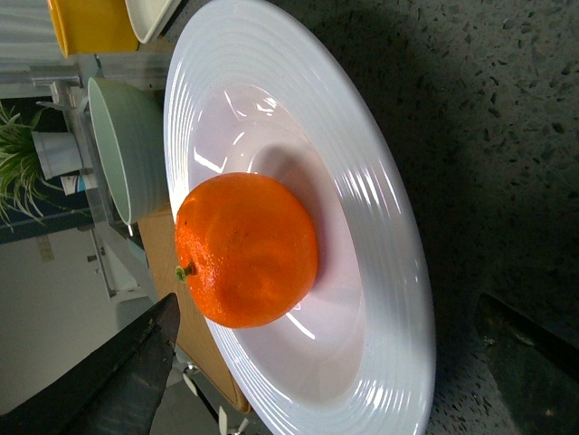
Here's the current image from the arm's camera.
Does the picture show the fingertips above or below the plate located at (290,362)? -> above
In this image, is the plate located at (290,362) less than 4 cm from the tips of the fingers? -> no
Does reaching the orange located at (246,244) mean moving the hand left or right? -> left
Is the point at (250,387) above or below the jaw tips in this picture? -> below
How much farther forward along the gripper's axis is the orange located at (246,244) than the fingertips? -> 5 cm
